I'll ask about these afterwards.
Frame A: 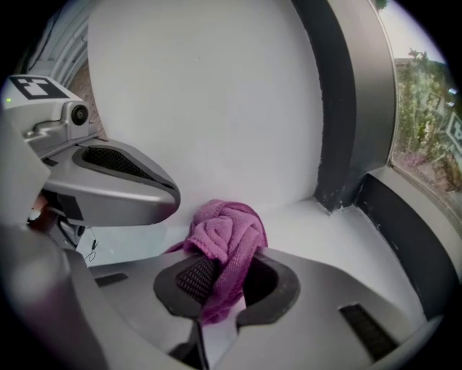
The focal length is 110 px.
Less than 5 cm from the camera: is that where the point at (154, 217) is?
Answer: No
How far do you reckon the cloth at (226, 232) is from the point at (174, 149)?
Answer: Around 9.9 cm.
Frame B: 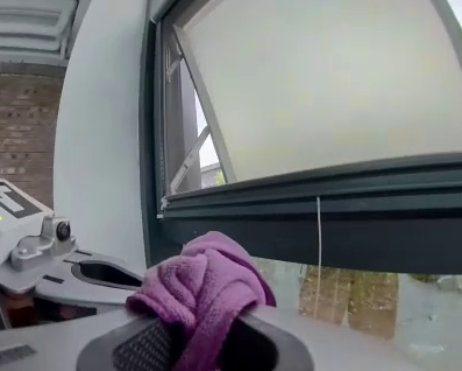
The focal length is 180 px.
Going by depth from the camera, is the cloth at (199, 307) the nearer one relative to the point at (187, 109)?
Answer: Yes
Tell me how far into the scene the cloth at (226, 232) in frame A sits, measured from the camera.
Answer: Somewhere near 8.8 cm.
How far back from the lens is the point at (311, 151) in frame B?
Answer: Close to 47.2 cm.
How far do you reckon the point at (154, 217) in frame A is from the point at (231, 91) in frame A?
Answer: That's roughly 12.0 cm.
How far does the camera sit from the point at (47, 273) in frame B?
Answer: 7.5 cm, roughly.
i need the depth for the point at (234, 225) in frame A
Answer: The depth is 9.5 cm.
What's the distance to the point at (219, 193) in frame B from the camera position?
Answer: 36.6 cm from the camera.
